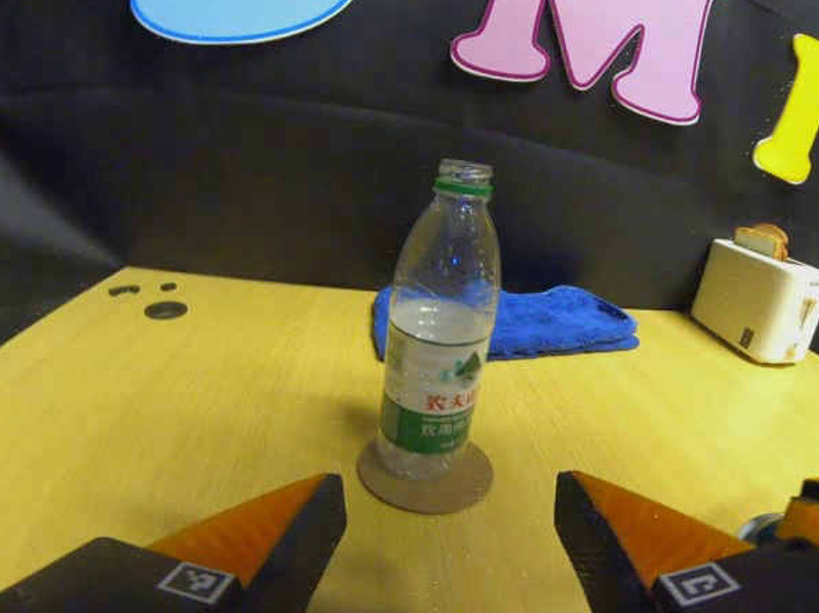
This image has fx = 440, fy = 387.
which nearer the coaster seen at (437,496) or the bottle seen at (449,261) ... the bottle
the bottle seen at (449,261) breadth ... 5.4 centimetres
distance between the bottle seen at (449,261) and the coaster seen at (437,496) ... 17.0 centimetres
